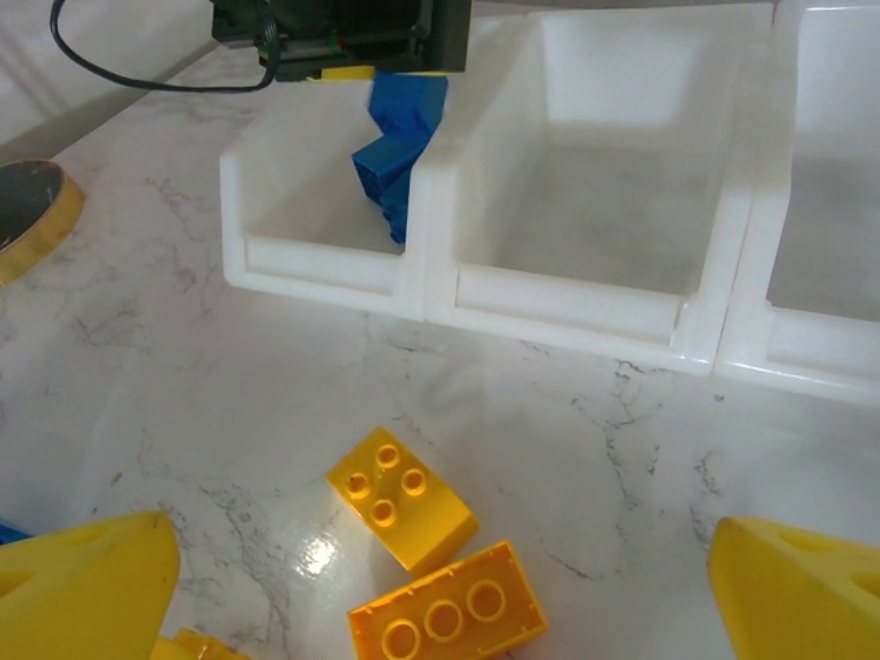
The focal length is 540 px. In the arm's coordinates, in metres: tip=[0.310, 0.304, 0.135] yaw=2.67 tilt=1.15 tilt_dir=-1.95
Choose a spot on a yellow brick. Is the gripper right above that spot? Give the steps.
Yellow brick: at (475, 608)
Spot straight below the gripper: (511, 657)
Gap right in the image ≈ -0.011 m
Gap up in the image ≈ 0.016 m
Image right, in the arm's axes = (cos(yaw), sin(yaw)) = (cos(2.67), sin(2.67)) = (-0.891, 0.454)
Image up, in the arm's axes = (-sin(yaw), cos(yaw)) = (-0.454, -0.891)
Move = gap right · image right + gap up · image up = -0.011 · (-0.891, 0.454) + 0.016 · (-0.454, -0.891) = (0.003, -0.019) m
Goal = tip + move = (0.310, 0.304) + (0.003, -0.019) = (0.313, 0.285) m
Length of the move = √(0.003² + (-0.019)²) = 0.019 m
Lined up (within 0.02 m)? 0.019 < 0.02, so yes
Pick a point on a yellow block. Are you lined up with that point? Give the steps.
Yellow block: at (404, 502)
Spot straight below the gripper: (511, 657)
Gap right in the image ≈ -0.035 m
Gap up in the image ≈ 0.052 m
Image right, in the arm's axes = (cos(yaw), sin(yaw)) = (cos(2.67), sin(2.67)) = (-0.891, 0.454)
Image up, in the arm's axes = (-sin(yaw), cos(yaw)) = (-0.454, -0.891)
Move = gap right · image right + gap up · image up = -0.035 · (-0.891, 0.454) + 0.052 · (-0.454, -0.891) = (0.008, -0.062) m
Goal = tip + move = (0.310, 0.304) + (0.008, -0.062) = (0.318, 0.242) m
Length of the move = √(0.008² + (-0.062)²) = 0.063 m
Lined up (within 0.02 m)? 0.063 ≥ 0.02, so no
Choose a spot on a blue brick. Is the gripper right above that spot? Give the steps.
Blue brick: at (404, 102)
Spot straight below the gripper: (511, 657)
Gap right in the image ≈ -0.032 m
Gap up in the image ≈ 0.265 m
Image right, in the arm's axes = (cos(yaw), sin(yaw)) = (cos(2.67), sin(2.67)) = (-0.891, 0.454)
Image up, in the arm's axes = (-sin(yaw), cos(yaw)) = (-0.454, -0.891)
Move = gap right · image right + gap up · image up = -0.032 · (-0.891, 0.454) + 0.265 · (-0.454, -0.891) = (-0.092, -0.251) m
Goal = tip + move = (0.310, 0.304) + (-0.092, -0.251) = (0.218, 0.053) m
Length of the move = √((-0.092)² + (-0.251)²) = 0.267 m
Lined up (within 0.02 m)? 0.267 ≥ 0.02, so no
